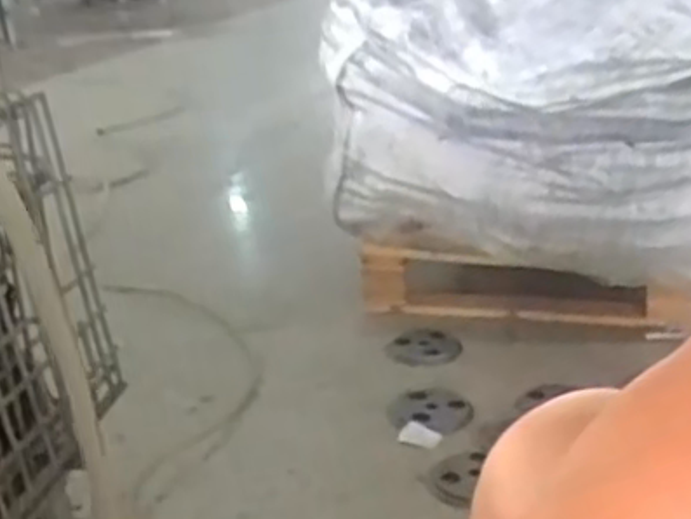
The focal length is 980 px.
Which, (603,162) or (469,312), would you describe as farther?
(469,312)

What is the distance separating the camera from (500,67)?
4.318 feet

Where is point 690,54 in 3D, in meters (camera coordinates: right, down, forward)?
(0.435, -0.257, 1.235)

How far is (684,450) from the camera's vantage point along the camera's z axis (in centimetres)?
34.5

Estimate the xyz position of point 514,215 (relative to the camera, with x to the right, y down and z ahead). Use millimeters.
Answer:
(253, -66, 1465)

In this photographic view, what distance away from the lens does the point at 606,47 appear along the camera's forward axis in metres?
1.26

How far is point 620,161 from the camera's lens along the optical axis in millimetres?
1351

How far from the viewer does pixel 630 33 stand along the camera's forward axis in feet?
4.13

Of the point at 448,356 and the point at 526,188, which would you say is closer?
the point at 526,188

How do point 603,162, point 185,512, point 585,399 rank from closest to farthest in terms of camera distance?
point 585,399 < point 185,512 < point 603,162

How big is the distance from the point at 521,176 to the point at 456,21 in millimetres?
236

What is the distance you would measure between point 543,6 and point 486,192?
0.27 metres

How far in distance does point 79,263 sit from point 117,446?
434 millimetres

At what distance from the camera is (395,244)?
5.634 feet

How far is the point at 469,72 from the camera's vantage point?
4.446ft

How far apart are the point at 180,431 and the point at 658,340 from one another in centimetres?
76.9

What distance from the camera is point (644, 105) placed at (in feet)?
4.19

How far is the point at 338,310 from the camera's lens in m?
1.81

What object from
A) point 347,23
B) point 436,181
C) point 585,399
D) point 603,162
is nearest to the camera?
point 585,399

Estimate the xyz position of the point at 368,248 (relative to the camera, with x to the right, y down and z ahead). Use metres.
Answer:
(0.042, -0.019, 1.774)

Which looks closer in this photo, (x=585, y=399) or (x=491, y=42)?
(x=585, y=399)

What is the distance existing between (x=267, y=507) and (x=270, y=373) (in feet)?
1.23

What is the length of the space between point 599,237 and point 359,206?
444mm
